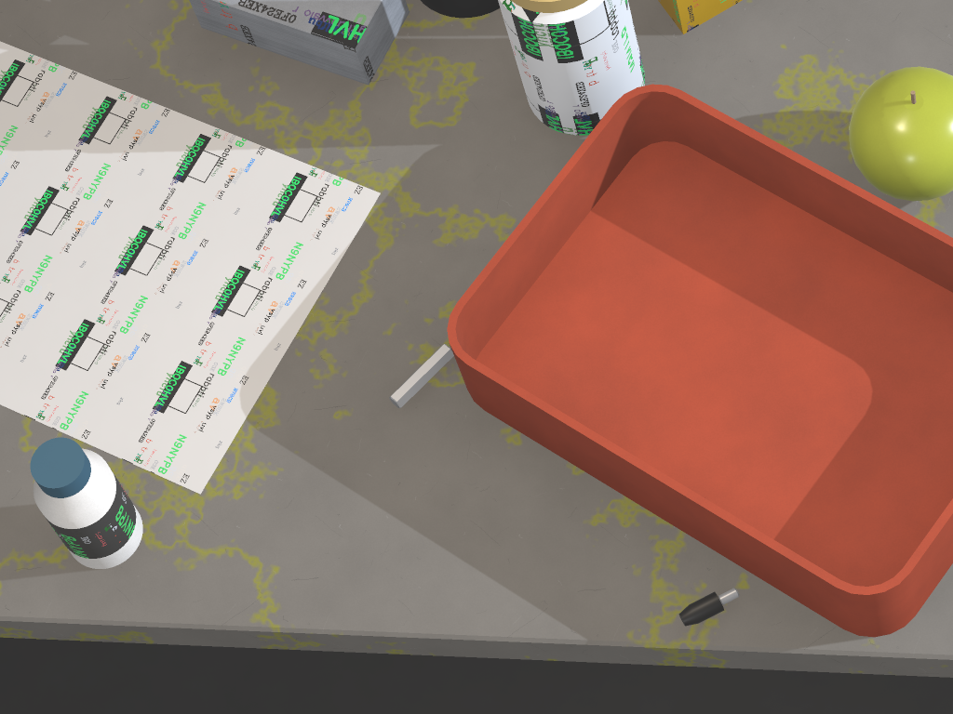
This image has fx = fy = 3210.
| the plug located at x=706, y=607 depth (metres) | 1.71 |
| depth reading for the bin located at x=733, y=353 (metres) | 1.78 |
| the bottle located at x=85, y=504 camera distance (metres) | 1.73 |
